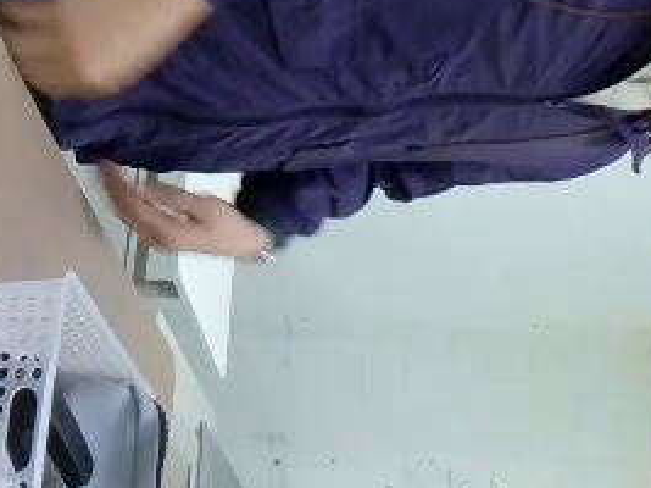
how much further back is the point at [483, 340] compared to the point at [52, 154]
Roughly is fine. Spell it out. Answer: Three hundred eighteen centimetres
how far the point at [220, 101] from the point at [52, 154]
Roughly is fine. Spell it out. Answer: Sixteen centimetres
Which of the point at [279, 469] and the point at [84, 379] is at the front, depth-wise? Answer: The point at [84, 379]
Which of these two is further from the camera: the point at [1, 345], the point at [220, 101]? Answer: The point at [220, 101]
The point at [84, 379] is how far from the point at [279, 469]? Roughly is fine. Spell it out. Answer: Three hundred eleven centimetres
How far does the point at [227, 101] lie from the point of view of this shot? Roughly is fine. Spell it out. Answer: Eighty centimetres
